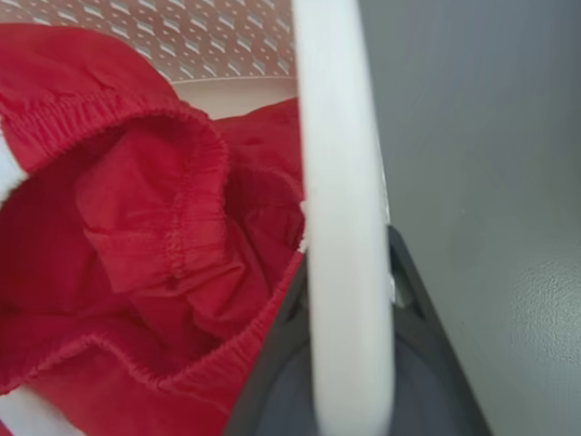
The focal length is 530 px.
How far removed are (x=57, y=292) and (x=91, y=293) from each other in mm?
12

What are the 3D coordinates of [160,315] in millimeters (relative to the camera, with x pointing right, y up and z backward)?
(-42, -31, -176)

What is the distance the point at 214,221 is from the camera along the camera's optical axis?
167mm

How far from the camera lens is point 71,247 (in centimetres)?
18.0

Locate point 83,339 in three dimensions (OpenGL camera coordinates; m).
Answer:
(-0.064, -0.038, -0.171)

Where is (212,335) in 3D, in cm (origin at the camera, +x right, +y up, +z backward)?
(-2.5, -3.8, -17.3)

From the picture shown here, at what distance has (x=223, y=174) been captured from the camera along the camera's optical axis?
0.17 metres

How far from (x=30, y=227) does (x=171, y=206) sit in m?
0.05

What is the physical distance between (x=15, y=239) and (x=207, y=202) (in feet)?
0.21

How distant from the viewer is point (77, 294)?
0.600 ft

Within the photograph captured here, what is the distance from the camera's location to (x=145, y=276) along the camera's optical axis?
169 mm

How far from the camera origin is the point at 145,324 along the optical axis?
0.18 meters

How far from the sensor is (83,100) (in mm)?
156

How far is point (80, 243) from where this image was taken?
18.0cm

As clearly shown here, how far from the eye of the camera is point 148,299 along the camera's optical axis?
175 mm
